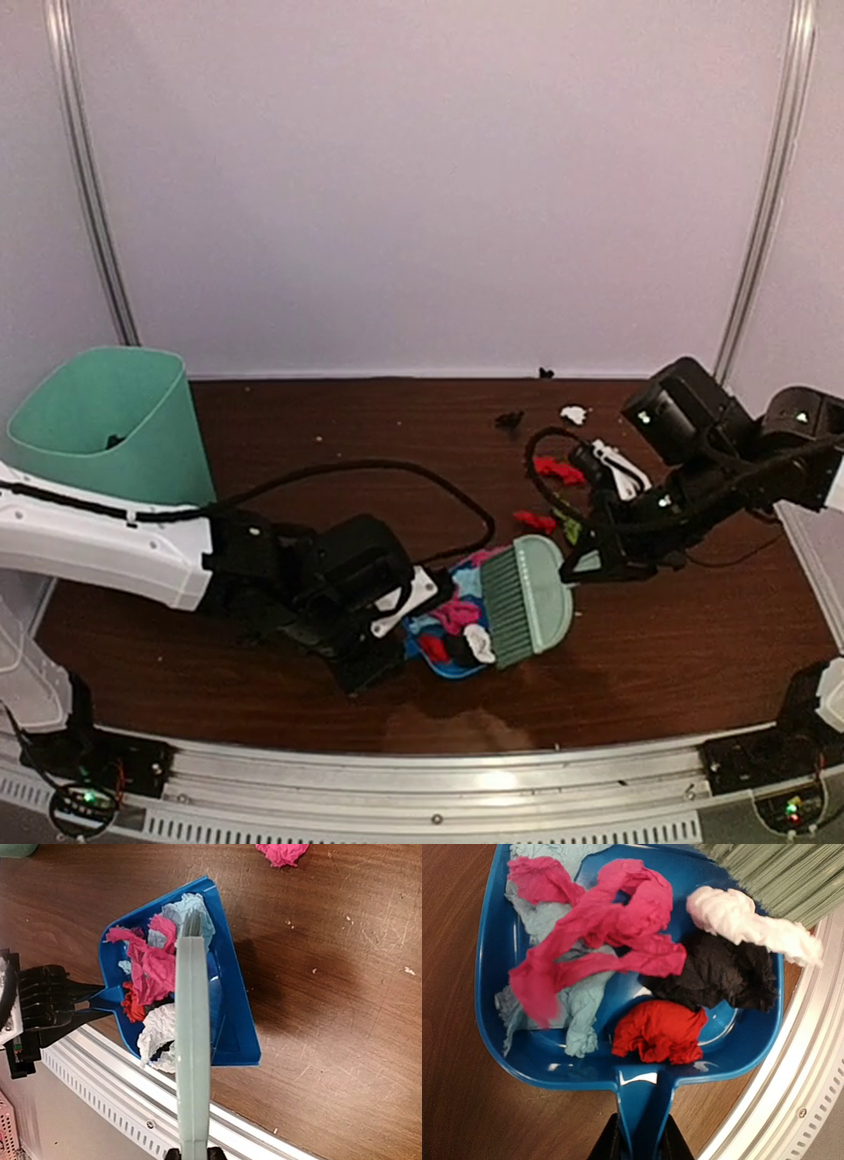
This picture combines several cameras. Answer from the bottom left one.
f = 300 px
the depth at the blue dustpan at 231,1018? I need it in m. ~0.203 metres
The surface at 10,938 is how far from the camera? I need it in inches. ~18.7 inches
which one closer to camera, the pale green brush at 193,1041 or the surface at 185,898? The pale green brush at 193,1041
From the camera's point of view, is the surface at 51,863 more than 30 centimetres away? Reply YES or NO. YES
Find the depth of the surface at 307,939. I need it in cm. ~22.6 centimetres
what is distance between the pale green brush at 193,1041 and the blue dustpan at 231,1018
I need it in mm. ~123 millimetres
